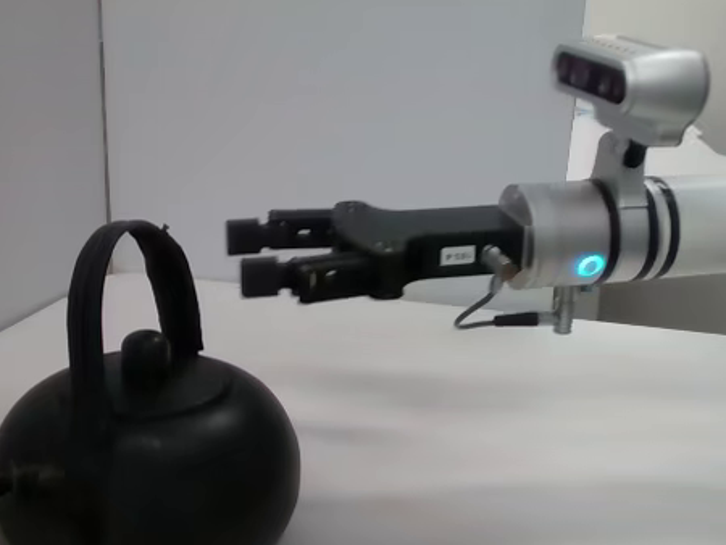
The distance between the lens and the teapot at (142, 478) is 38.4 cm.
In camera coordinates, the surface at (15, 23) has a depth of 72.7 cm.
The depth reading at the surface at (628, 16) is 246.0 cm.
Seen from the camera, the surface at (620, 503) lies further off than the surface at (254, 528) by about 10.7 cm.
